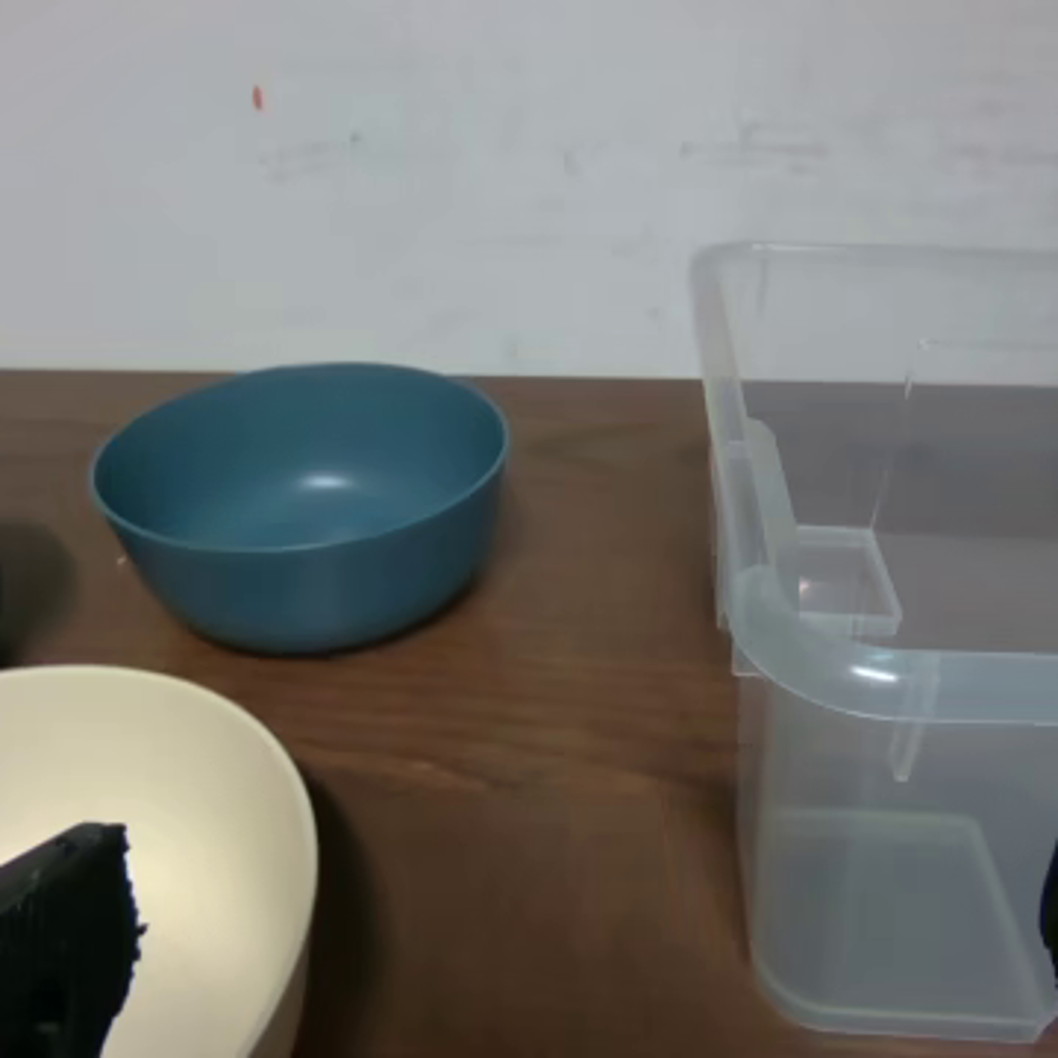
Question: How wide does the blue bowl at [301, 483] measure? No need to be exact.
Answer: Around 6 inches, I'd say.

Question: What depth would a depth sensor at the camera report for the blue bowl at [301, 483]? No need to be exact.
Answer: Roughly 18 inches.

